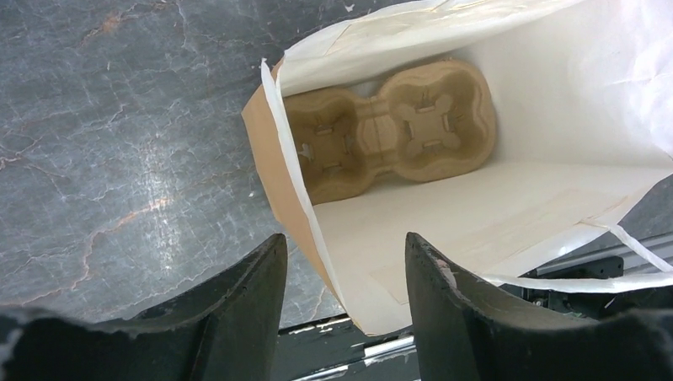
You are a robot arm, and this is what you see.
- further back: the spot at x=280, y=302 or the spot at x=73, y=302: The spot at x=73, y=302
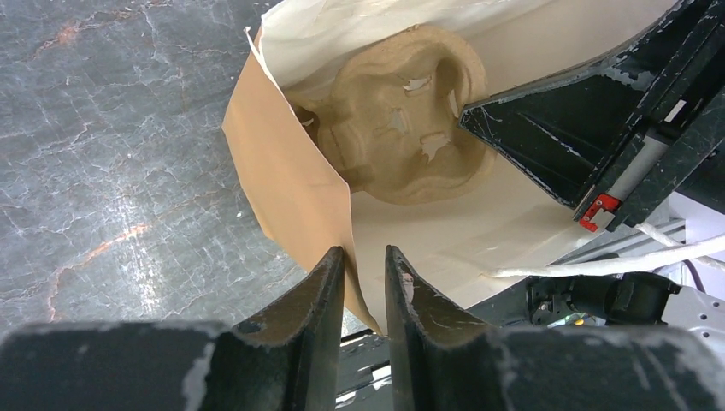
- further back: the spot at x=640, y=220 or the spot at x=121, y=301: The spot at x=121, y=301
